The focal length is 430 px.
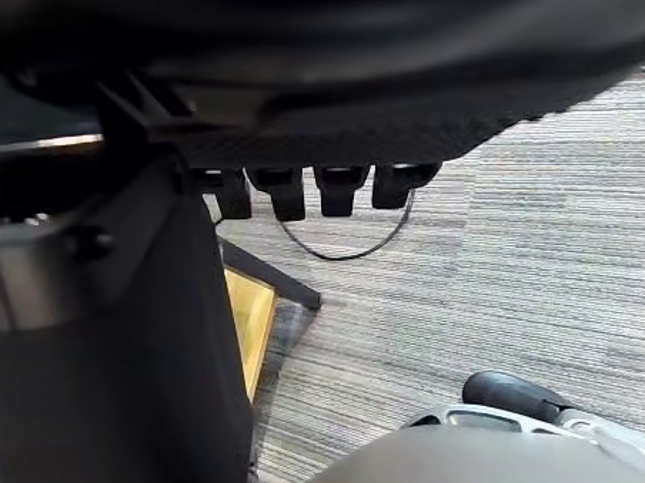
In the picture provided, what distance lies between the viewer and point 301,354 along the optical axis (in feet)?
2.12

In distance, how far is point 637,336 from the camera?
0.51m

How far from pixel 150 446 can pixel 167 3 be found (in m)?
0.05

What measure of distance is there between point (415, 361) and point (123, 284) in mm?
582

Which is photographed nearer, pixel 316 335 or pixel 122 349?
pixel 122 349

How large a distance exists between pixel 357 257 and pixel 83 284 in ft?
2.08

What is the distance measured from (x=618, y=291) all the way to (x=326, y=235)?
0.39 metres

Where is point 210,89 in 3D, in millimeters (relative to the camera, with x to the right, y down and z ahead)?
(-13, -18, 51)

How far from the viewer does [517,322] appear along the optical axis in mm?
555

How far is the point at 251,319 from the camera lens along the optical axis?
57.1 centimetres

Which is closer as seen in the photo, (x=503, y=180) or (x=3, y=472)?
(x=3, y=472)

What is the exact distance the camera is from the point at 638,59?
54 millimetres

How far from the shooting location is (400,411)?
1.858 ft

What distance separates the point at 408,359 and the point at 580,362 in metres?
0.20

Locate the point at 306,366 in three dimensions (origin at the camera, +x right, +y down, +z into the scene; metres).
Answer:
(-0.025, 0.194, 0.637)

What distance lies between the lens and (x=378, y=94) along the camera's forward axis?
0.176ft

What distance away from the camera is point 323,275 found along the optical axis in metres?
0.68

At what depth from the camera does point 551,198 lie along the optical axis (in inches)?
23.32

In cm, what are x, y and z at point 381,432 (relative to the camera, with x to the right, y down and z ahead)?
(8.1, 26.1, 56.5)

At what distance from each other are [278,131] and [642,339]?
23.52 inches

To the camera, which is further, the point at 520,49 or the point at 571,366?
the point at 571,366
